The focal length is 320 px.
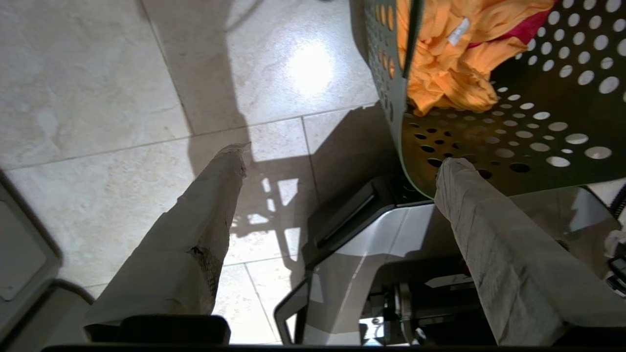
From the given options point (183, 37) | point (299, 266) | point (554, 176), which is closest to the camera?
point (554, 176)

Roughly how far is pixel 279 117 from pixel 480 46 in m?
0.342

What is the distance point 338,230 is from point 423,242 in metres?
0.115

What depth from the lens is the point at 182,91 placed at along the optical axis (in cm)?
55.4

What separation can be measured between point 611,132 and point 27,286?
3.417 feet

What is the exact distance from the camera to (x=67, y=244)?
2.247 ft

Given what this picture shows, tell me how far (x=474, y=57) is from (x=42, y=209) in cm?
84.9

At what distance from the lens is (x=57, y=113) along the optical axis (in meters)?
0.560

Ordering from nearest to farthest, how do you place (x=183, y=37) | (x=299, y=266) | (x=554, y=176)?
(x=554, y=176) < (x=183, y=37) < (x=299, y=266)

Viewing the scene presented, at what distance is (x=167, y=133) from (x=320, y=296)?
39.9 centimetres

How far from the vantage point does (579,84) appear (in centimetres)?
35.2

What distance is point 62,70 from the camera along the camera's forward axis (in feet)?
1.723

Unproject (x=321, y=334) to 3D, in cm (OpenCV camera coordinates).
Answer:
(1.5, 25.5, 51.5)

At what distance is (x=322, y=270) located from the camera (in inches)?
18.09

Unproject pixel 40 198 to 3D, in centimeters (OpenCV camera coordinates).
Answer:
(-56.3, 4.2, 65.1)

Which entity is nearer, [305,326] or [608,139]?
[608,139]

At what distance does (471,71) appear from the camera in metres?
0.440

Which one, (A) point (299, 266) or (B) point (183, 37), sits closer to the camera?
(B) point (183, 37)

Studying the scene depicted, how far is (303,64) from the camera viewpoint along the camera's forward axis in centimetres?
55.2

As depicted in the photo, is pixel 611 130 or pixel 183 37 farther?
pixel 183 37

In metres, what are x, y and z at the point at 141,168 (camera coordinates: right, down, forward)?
(-0.333, -0.019, 0.614)

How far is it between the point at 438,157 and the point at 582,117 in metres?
0.155

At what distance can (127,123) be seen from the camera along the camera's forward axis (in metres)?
0.576
